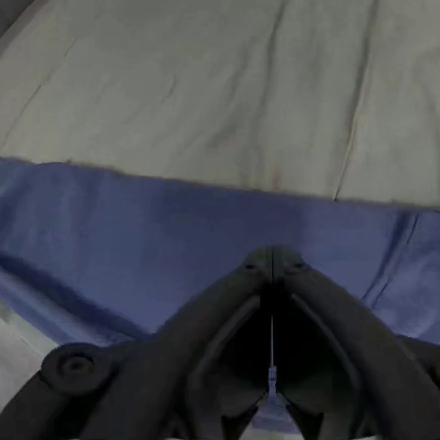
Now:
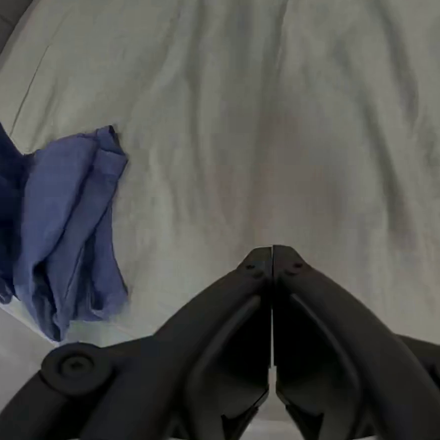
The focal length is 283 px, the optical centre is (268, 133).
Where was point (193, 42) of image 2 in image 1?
[258, 102]
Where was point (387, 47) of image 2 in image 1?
[436, 161]
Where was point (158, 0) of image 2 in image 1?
[218, 38]
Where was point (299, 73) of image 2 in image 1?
[361, 168]
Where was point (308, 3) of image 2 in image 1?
[374, 99]
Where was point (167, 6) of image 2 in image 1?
[228, 49]
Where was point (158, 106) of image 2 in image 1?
[215, 159]
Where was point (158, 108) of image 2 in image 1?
[215, 161]
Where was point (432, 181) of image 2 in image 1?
out of view
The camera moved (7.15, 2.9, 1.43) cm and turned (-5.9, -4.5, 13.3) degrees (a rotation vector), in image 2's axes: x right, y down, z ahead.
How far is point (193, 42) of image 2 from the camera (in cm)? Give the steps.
In image 1: (258, 102)
Lens distortion: too large to triangulate
Depth by eye ≈ 25.2 cm
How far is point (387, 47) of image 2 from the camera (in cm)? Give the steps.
In image 1: (436, 161)
Lens distortion: too large to triangulate
Depth by eye ≈ 18.4 cm
